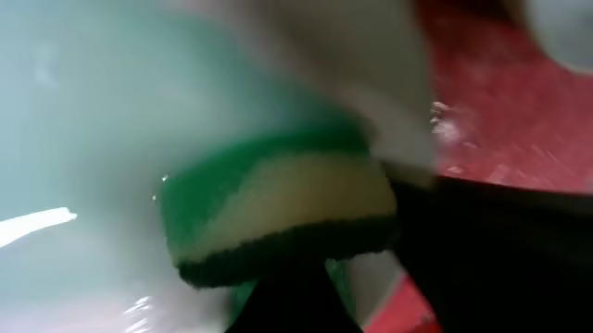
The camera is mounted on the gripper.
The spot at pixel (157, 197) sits 7.0 cm from the camera.
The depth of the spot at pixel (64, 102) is 5.4 cm.
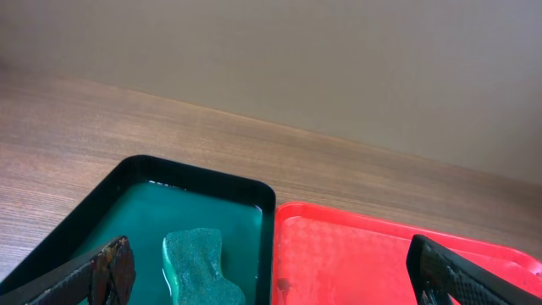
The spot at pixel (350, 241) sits 35.4 cm from the camera.
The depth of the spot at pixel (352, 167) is 53.1 cm.
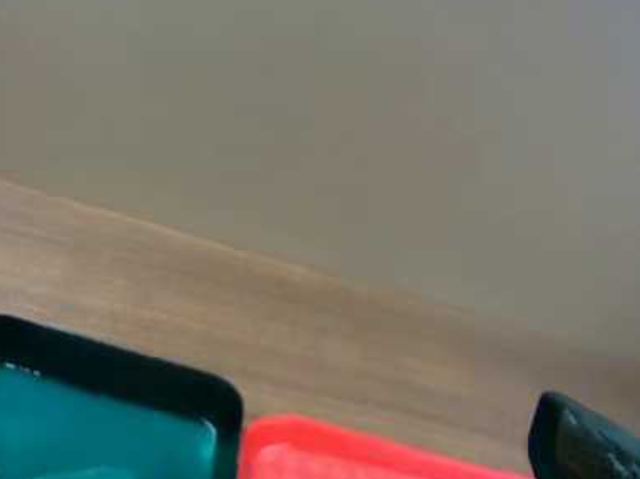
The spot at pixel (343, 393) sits 46.5 cm from the camera.
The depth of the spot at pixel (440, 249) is 66.1 cm.
